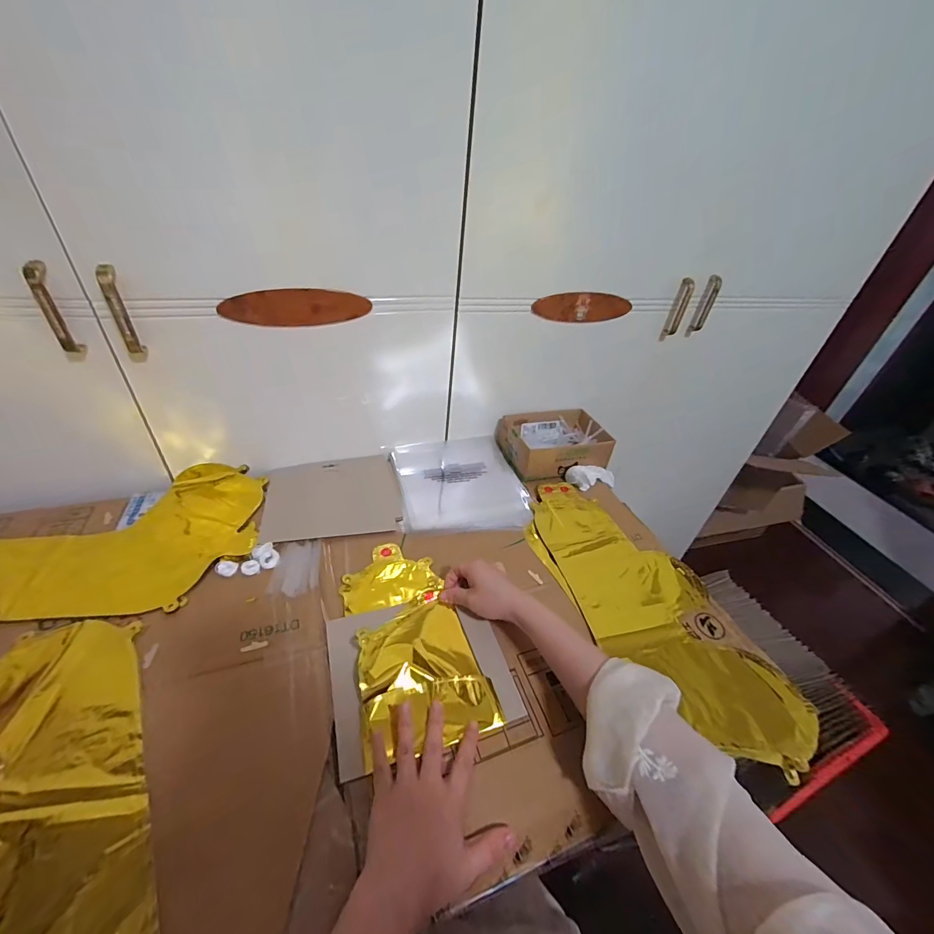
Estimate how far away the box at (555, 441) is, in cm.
79.3
